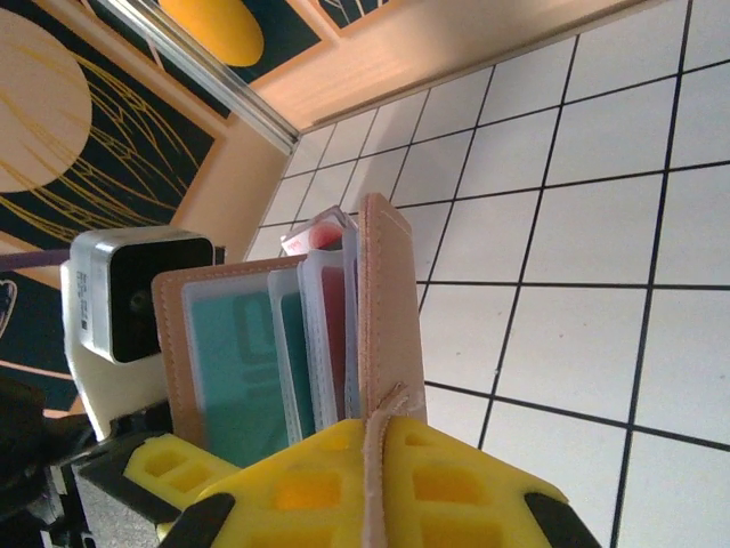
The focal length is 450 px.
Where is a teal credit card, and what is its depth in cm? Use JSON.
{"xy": [234, 345], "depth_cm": 13.1}
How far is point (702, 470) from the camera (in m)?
0.255
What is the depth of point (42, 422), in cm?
19.0
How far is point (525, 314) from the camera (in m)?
0.372
